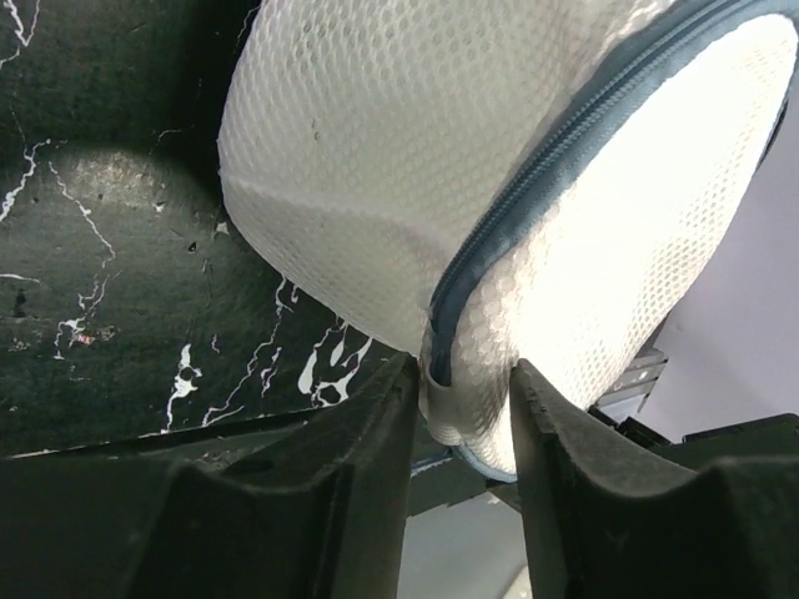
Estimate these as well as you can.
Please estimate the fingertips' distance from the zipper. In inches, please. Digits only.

3.2

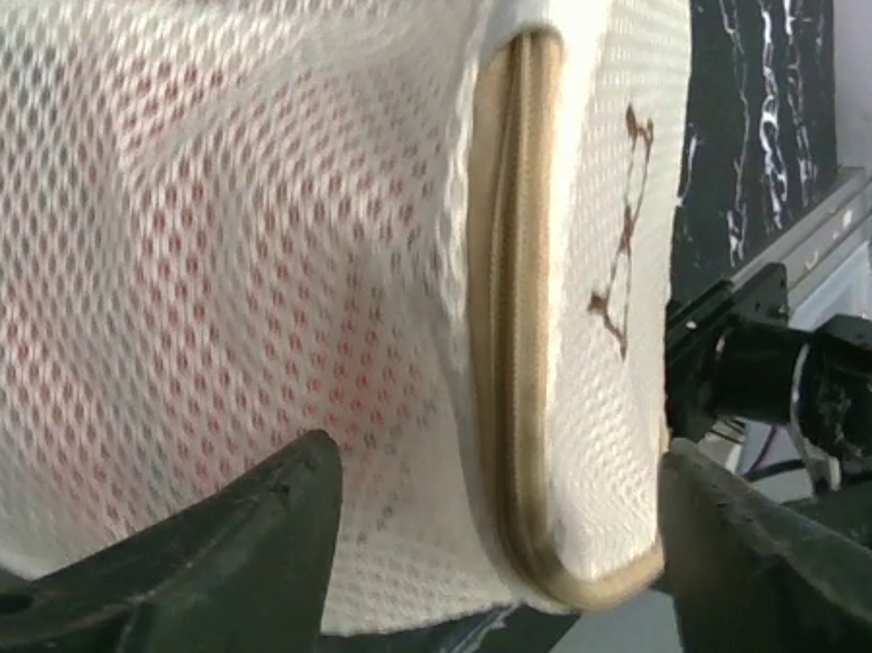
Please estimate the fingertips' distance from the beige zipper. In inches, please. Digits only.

1.8

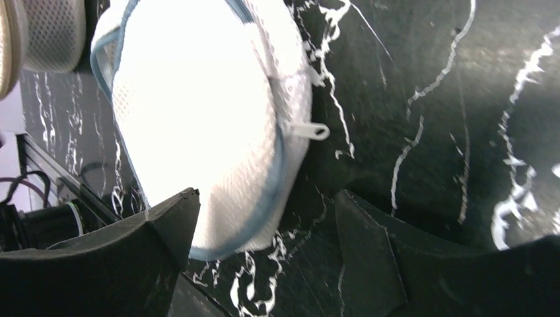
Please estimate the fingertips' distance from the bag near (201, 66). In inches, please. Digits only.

2.9

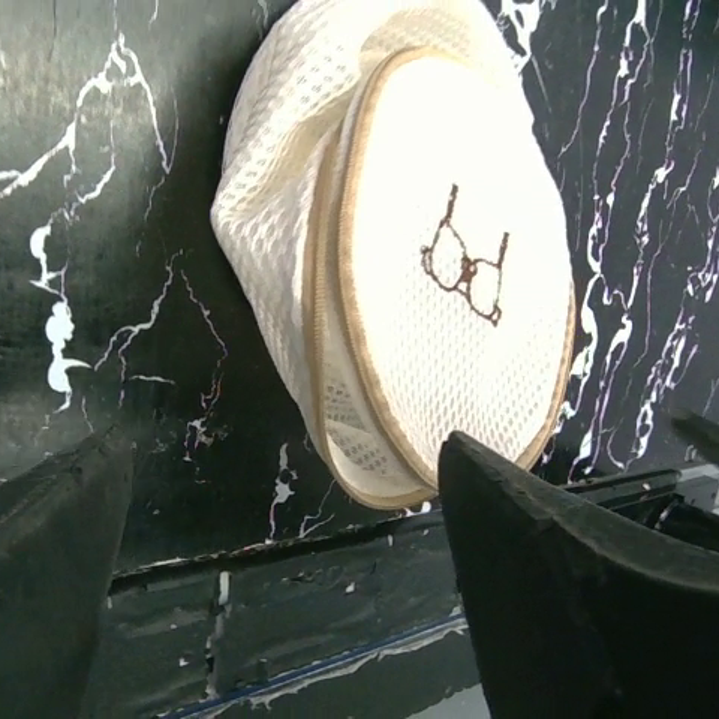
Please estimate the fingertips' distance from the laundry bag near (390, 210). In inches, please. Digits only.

3.7

